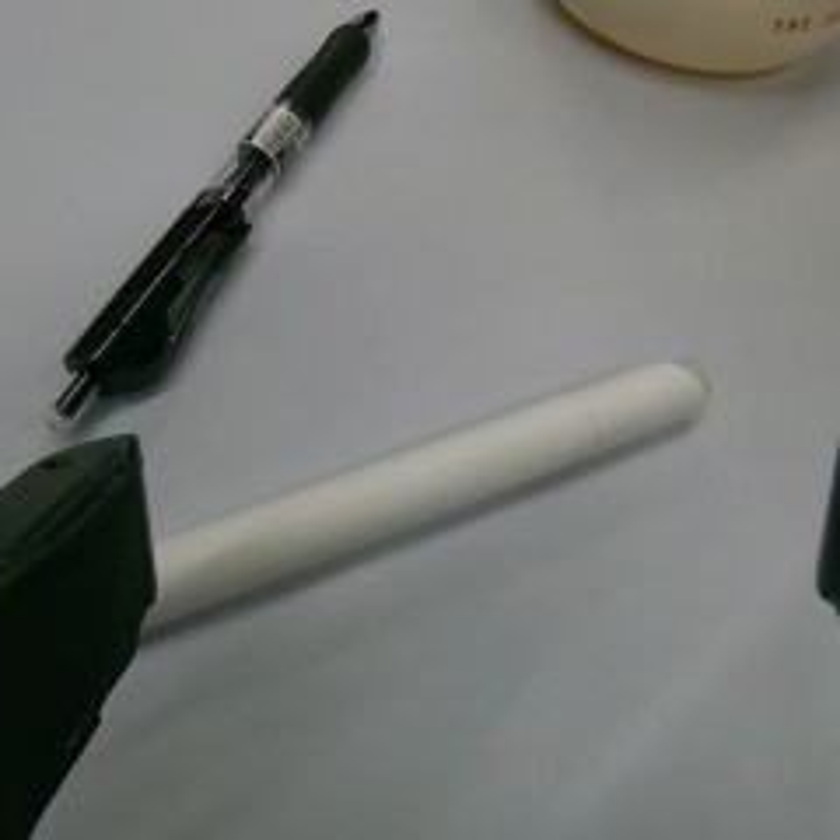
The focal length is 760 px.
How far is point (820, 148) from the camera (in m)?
0.213
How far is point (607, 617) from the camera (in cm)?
13.3
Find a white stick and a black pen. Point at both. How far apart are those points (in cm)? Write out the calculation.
White stick: at (330, 516), depth ≈ 12.9 cm
Black pen: at (120, 358), depth ≈ 14.1 cm
Difference across the image ≈ 4.9 cm
Depth difference = 14.1 - 12.9 = 1.2 cm
Distance = sqrt(difference across the image^2 + depth difference^2) = sqrt(4.9^2 + 1.2^2) = 5.0 cm
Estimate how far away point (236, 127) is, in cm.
19.1
